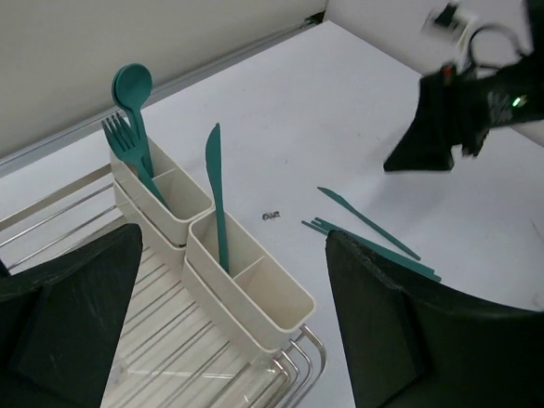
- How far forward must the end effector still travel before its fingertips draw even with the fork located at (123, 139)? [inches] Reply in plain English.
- Counting only the direction the gripper points, the fork located at (123, 139) is ahead of the jaw tips by 6.2 in.
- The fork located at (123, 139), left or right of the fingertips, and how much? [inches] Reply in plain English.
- Laterally, the fork located at (123, 139) lies away from the gripper tips by 4.1 in left.
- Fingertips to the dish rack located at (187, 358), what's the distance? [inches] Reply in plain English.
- Measured at the fingertips, my distance to the dish rack located at (187, 358) is 12.3 in.
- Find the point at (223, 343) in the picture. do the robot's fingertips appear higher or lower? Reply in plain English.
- The robot's fingertips are higher in the picture.
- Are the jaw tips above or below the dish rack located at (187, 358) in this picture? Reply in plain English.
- In the picture, the jaw tips are above the dish rack located at (187, 358).
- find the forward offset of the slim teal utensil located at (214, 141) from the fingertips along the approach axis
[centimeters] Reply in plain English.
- Along the tool axis, the slim teal utensil located at (214, 141) sits beyond the tool tip by 15.0 cm.
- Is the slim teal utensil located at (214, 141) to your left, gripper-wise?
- Yes
